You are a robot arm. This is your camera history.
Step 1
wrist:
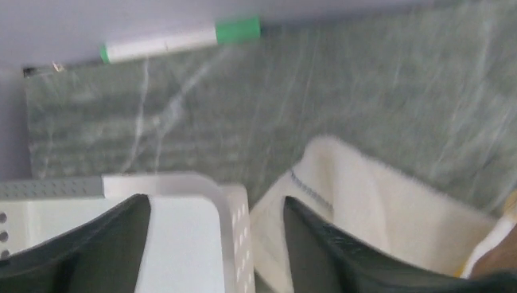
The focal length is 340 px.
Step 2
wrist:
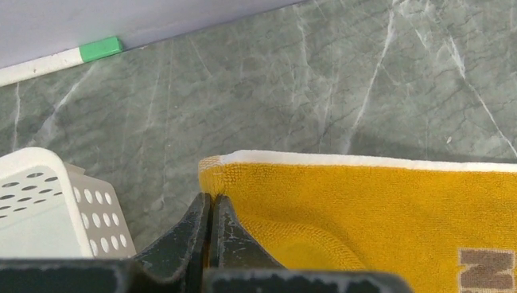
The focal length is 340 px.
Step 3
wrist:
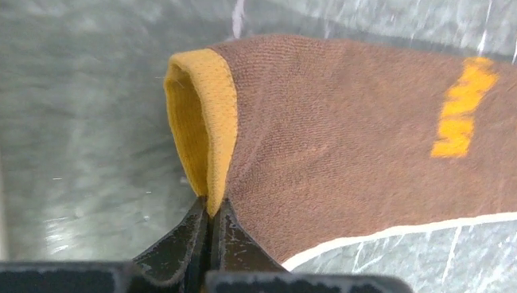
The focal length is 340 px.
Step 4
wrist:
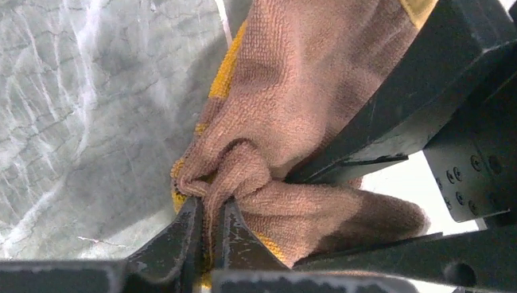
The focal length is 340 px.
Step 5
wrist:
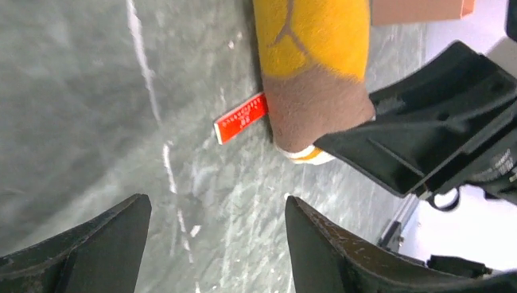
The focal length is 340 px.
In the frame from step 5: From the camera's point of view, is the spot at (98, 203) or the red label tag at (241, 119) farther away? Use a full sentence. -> Depth comparison of the red label tag at (241, 119) and the spot at (98, 203): the farther is the red label tag at (241, 119).
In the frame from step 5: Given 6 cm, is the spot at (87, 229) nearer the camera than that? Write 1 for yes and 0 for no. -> 0
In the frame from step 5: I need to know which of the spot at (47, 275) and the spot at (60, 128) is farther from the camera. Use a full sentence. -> Between the spot at (60, 128) and the spot at (47, 275), the one that lies farther from the camera is the spot at (60, 128).
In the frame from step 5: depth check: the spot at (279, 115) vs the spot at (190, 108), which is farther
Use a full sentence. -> Of the spot at (279, 115) and the spot at (190, 108), the one with the larger depth is the spot at (279, 115).
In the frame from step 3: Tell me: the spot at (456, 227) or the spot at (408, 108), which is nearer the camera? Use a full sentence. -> Comparing the spot at (456, 227) with the spot at (408, 108), the nearer to the camera is the spot at (408, 108).
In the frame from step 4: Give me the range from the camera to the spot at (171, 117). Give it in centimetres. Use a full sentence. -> As far as I can tell, the spot at (171, 117) is 14.0 cm from the camera.
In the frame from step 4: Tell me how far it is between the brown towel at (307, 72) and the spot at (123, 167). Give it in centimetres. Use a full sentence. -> The 3D distance between the brown towel at (307, 72) and the spot at (123, 167) comes to 8.5 cm.
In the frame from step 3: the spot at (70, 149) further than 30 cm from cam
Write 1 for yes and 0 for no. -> 0
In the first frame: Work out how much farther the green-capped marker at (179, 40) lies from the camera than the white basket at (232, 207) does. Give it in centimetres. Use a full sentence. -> Subtracting the depth of the white basket at (232, 207) from that of the green-capped marker at (179, 40) gives 7.9 cm.
